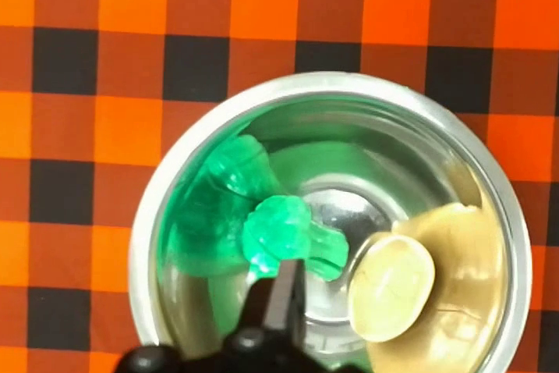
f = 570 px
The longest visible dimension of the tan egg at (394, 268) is 6.3 centimetres.
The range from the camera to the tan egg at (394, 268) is 32.1 centimetres.
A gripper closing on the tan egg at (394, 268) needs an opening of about 4.4 centimetres.
